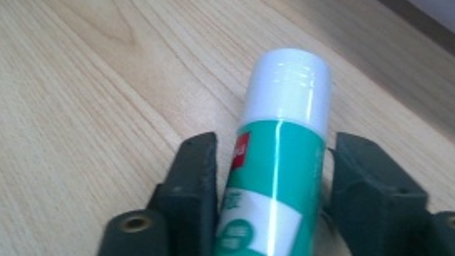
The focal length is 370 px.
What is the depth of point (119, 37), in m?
0.142
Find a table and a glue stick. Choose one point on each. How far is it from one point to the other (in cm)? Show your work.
Table: at (17, 67), depth: about 13.4 cm
Glue stick: at (271, 176), depth: about 8.2 cm
Offset across the image: about 9.7 cm
Depth offset = 13.4 - 8.2 = 5.2 cm
Straight-line distance = sqrt(offset across the image^2 + depth offset^2) = sqrt(9.7^2 + 5.2^2) = 11.0 cm
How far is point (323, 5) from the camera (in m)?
0.152
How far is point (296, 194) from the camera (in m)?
0.081
